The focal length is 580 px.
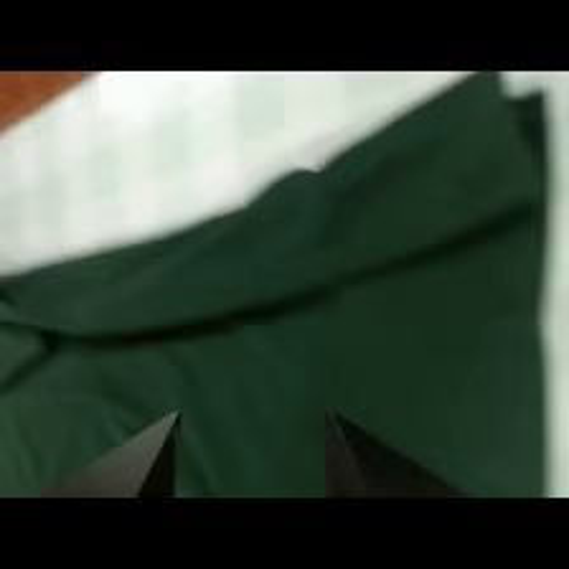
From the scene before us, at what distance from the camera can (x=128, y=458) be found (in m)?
0.15

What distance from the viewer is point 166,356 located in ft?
1.42

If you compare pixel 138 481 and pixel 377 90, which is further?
pixel 377 90

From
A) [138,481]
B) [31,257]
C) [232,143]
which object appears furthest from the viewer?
[31,257]

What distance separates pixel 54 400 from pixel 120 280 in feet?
0.49

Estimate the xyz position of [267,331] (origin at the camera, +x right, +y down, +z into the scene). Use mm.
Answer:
(13, 10, 369)

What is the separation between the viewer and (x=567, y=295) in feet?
0.86

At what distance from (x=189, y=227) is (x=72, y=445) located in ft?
0.77

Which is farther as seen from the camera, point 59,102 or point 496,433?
point 59,102

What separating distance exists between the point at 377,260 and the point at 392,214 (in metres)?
0.03

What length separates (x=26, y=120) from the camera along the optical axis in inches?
20.86

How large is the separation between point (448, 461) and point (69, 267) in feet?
1.15

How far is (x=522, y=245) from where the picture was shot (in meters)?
0.27

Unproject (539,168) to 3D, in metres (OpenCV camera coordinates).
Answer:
(0.132, -0.066, 0.263)

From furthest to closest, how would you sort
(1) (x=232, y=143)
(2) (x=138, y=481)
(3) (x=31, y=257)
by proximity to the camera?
(3) (x=31, y=257)
(1) (x=232, y=143)
(2) (x=138, y=481)

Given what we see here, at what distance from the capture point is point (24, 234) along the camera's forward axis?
0.55m

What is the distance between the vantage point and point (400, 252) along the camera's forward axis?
0.31m

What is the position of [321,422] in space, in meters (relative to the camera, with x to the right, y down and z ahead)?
(0.044, 0.064, 0.347)

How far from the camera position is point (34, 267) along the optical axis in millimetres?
543

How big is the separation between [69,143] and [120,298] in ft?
0.48

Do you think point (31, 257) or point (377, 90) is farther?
point (31, 257)

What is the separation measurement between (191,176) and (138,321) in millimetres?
117

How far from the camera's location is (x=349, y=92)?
31.9 cm
